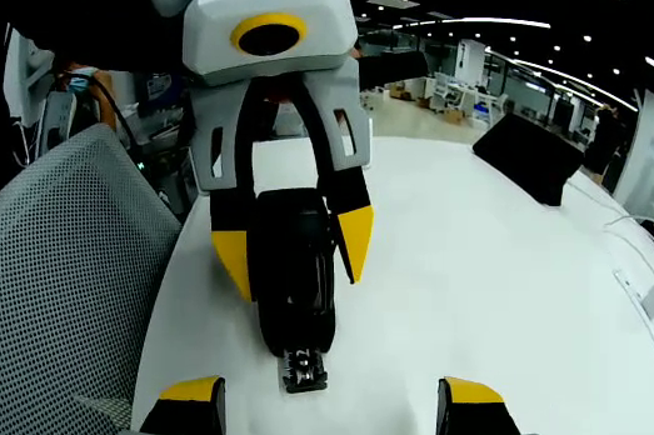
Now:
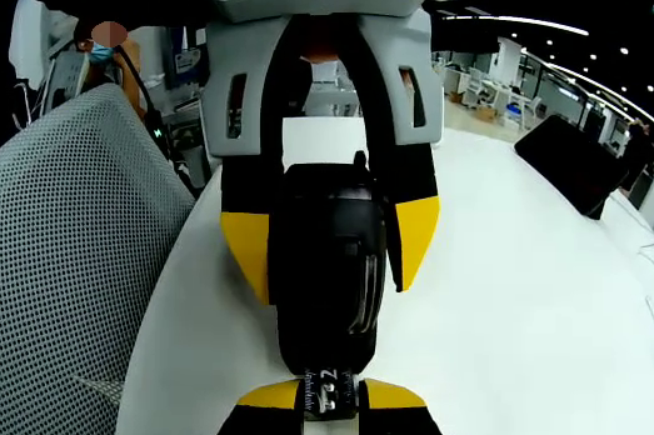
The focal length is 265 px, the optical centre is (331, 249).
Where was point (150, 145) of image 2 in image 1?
[139, 178]
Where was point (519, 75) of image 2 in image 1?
[485, 74]
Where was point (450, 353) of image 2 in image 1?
[409, 329]
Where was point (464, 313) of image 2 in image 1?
[419, 296]
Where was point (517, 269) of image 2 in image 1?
[470, 256]
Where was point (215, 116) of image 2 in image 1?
[202, 161]
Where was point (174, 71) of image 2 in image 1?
[146, 98]
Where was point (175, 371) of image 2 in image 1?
[179, 365]
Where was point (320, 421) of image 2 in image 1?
[299, 392]
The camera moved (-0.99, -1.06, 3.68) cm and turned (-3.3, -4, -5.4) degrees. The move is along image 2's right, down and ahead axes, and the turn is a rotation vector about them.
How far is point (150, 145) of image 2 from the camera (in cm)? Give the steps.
Same point in image 1: (139, 178)
Lens distortion: too large to triangulate
Depth ≈ 21.1 cm
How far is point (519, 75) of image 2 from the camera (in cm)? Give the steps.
Same point in image 1: (485, 74)
Lens distortion: too large to triangulate
Depth ≈ 332.4 cm
